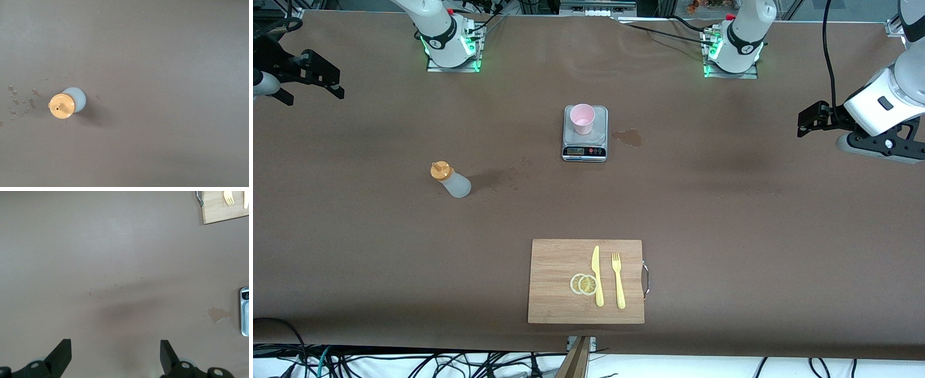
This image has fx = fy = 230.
Which is the more faraway one, the bottle located at 68,104 or the spot at pixel 157,160?
The spot at pixel 157,160, by depth.
The spot at pixel 157,160 and the bottle located at 68,104: distance?
Just about 0.328 m.
How far does the spot at pixel 169,79 sit from the spot at pixel 182,7?
Somewhere around 0.192 m.
Determine whether the spot at pixel 182,7 is positioned at a distance of less than 0.49 m from the camera.
no
What's the depth to the spot at pixel 167,10?
It's roughly 0.628 m from the lens.
I'd like the distance from the camera to the spot at pixel 169,79.
Roughly 0.638 m.
Checking: how far is the spot at pixel 230,171 from my camera right now?
Close to 0.666 m.
